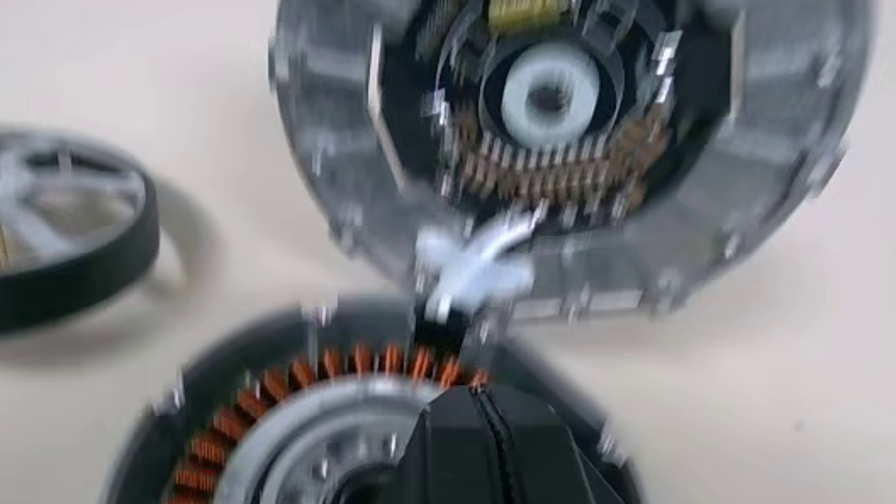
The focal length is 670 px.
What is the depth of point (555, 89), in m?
0.112
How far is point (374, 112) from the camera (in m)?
0.117
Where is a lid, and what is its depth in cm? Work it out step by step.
Pixel: (640, 87)
Edge pixels: (284, 123), (847, 123)
Size in the image = 847 - 284 = 563 px
Physical size ≈ 9.1 cm
Depth = focal length × physical size / size in the image = 670 × 9.1 / 563 = 10.8 cm
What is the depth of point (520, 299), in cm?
13.4
